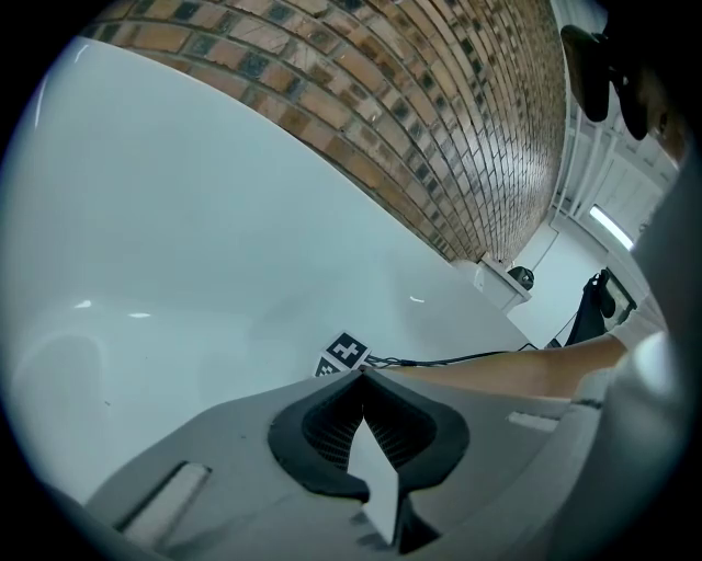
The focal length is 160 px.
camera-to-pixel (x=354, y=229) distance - 0.393m
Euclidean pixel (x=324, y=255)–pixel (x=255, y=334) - 0.249m
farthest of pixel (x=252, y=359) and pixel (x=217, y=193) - pixel (x=252, y=359)
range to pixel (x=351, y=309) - 0.469m
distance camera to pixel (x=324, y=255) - 0.393m
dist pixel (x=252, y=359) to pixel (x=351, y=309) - 0.284m
